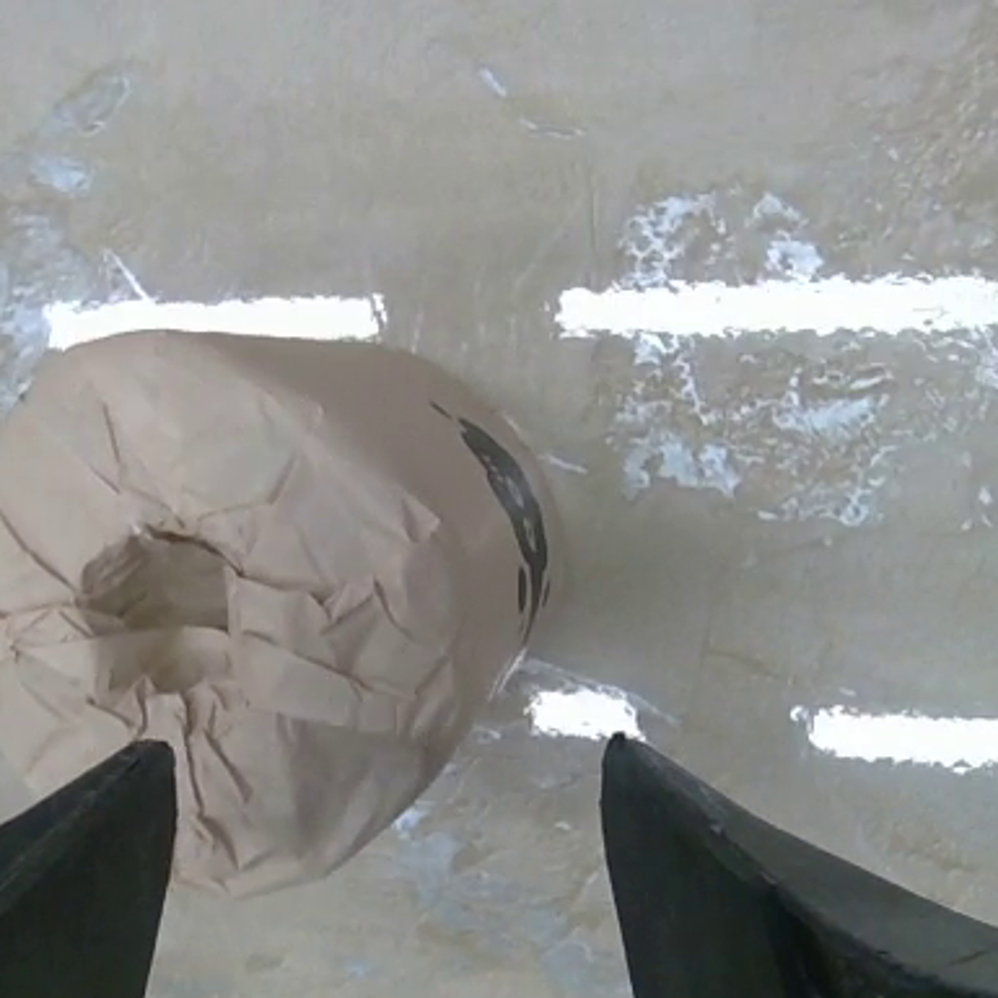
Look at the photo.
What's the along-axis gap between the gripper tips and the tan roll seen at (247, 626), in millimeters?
The fingertips would come level with the tan roll seen at (247, 626) after a forward move of 33 mm.
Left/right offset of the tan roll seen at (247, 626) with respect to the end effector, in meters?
The lateral shift required before the jaws line up with the tan roll seen at (247, 626) is 0.024 m to the left.
